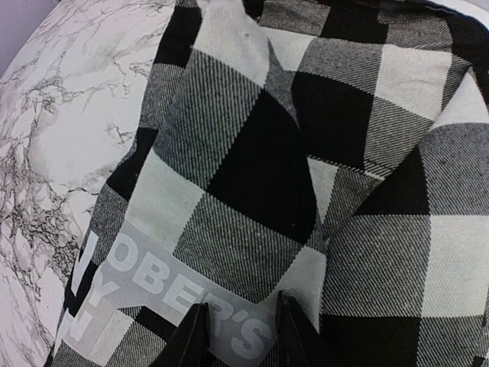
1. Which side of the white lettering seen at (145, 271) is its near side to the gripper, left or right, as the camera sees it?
Right.
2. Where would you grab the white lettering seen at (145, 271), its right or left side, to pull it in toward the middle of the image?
Right.
